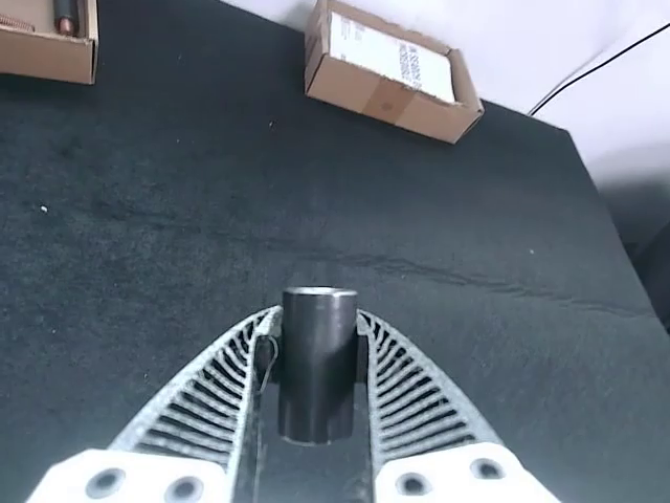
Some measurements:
Operator: Can you tell me which is farther away, the point at (x=54, y=64) or the point at (x=645, y=107)?
Robot: The point at (x=645, y=107)
Operator: Guess how far the point at (x=314, y=388) is from the lens. Roughly is fine.
Robot: 118 mm
Operator: Straight-line distance, the point at (x=645, y=107) to the point at (x=314, y=388)? Roughly is fine.
Robot: 788 mm
Operator: From the camera, how far is the point at (x=326, y=156)? Roughly is fine.
Robot: 456 mm
Operator: Which of these two is further from the camera: the point at (x=472, y=140), the point at (x=31, y=443)?
Robot: The point at (x=472, y=140)
Operator: Tell me the distance from the viewpoint to the point at (x=405, y=221). Roughly is fine.
Robot: 453 mm
